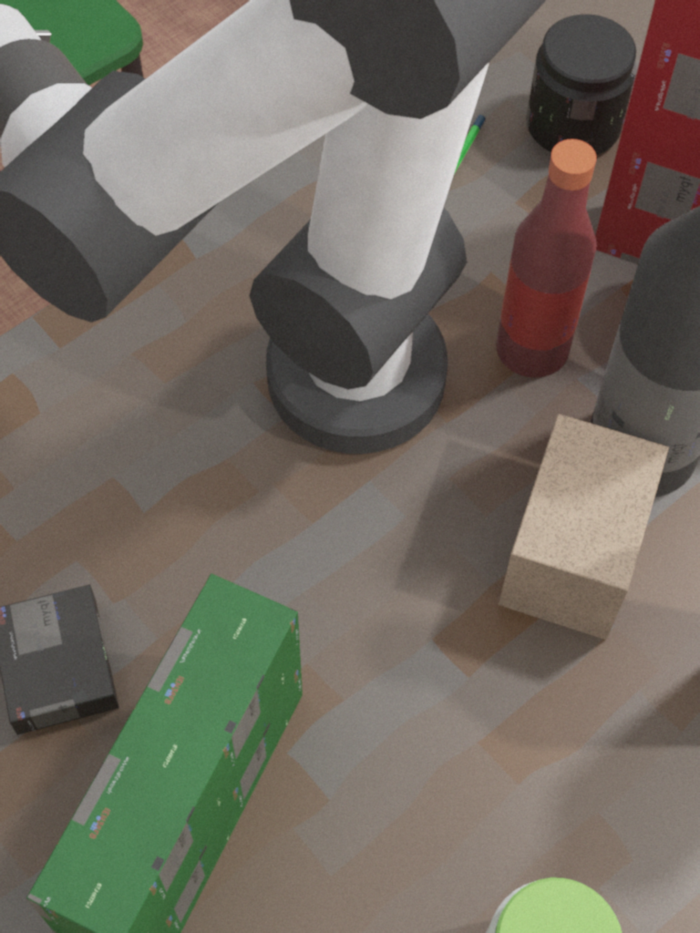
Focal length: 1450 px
What is the distance between the camera and the box at column 583, row 527? Round it. -> Approx. 100 cm.
What is the distance between the camera and the spot at column 449, row 40? Round it. -> Approx. 71 cm.
What is the distance between the camera and the bottle at column 550, row 268? Round it. -> Approx. 104 cm.
What is the distance between the camera and the jar at column 581, row 83? Round it. -> Approx. 119 cm.
What is the distance between the camera and the spot at column 128, row 63? Round it. -> Approx. 185 cm.
What is the distance between the camera and the spot at column 149, row 281? Round it. -> Approx. 121 cm.
How much more distant than the spot at column 141, row 835 is the spot at column 274, row 326? Round it. -> Approx. 22 cm.
Work out how far the spot at column 70, row 912 is from the camera's viewpoint. Round it. -> Approx. 81 cm.
